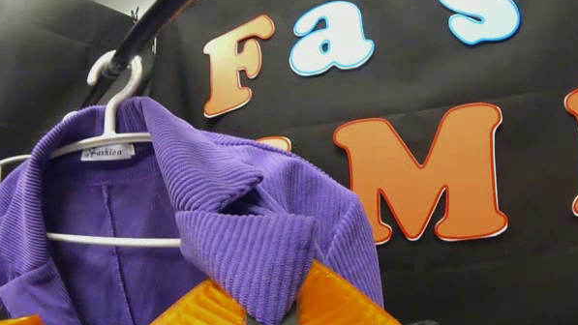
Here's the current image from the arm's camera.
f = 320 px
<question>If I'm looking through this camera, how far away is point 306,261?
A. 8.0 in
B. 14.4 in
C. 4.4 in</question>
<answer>C</answer>
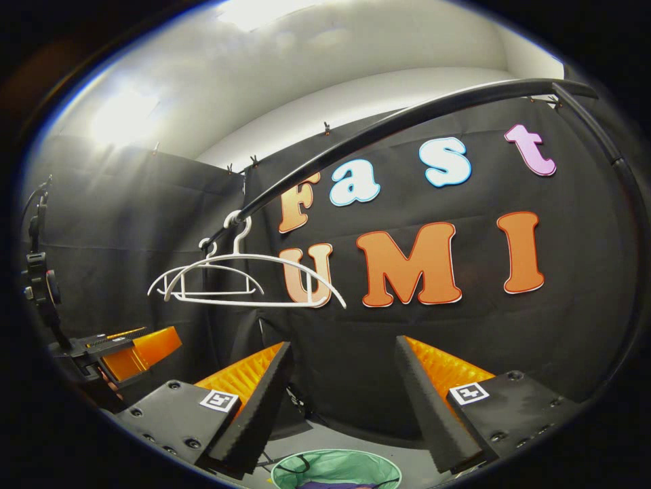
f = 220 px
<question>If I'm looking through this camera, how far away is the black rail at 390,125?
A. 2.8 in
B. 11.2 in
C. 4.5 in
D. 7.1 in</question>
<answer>D</answer>
